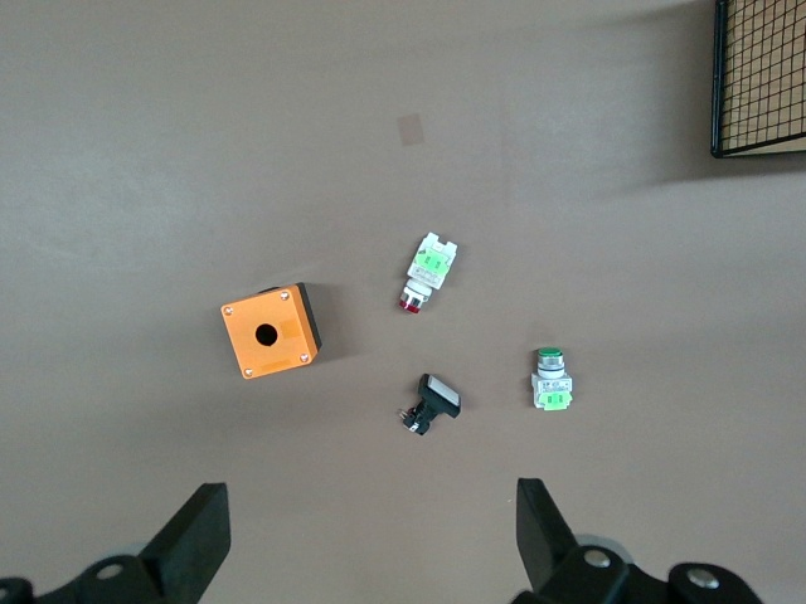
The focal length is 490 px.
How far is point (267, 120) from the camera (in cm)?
50.0
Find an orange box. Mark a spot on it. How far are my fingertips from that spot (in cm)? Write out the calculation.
Where the fingertips would meet: pixel (376, 491), depth ≈ 16.4 cm
Orange box: pixel (272, 330), depth ≈ 48.5 cm
Forward = object depth - fingertip depth = 48.5 - 16.4 = 32.1 cm
Right of the fingertips ≈ -12.3 cm
Down from the fingertips ≈ -4.0 cm
Total distance = √(forward² + right² + down²) = √(32.1² + (-12.3)² + (-4.0)²) = 34.6 cm
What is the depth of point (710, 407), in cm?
55.9
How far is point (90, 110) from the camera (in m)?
0.497
